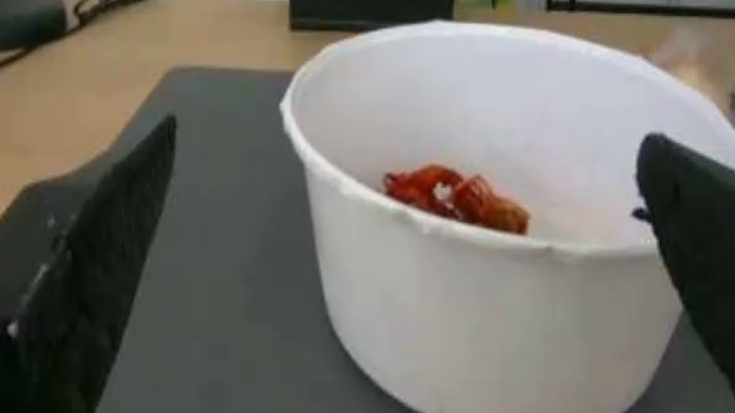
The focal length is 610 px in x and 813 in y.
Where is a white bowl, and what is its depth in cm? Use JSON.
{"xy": [514, 337], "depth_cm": 24.3}
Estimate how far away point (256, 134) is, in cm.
51.3
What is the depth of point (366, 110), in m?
0.389
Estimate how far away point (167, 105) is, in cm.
55.8
